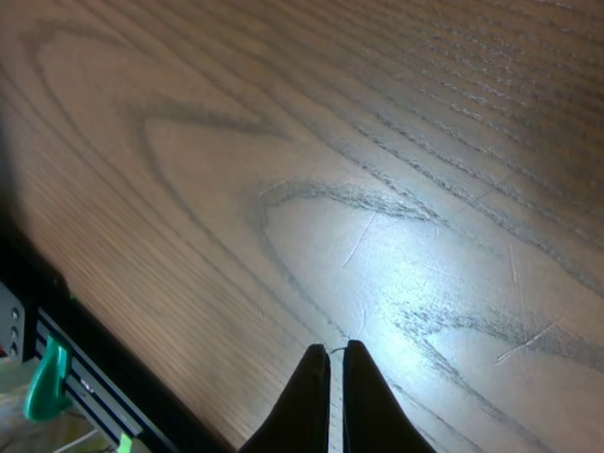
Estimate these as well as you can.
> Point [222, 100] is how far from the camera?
Approximately 8 inches
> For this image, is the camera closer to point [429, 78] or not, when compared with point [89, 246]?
Yes
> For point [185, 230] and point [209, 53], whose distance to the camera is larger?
Point [185, 230]
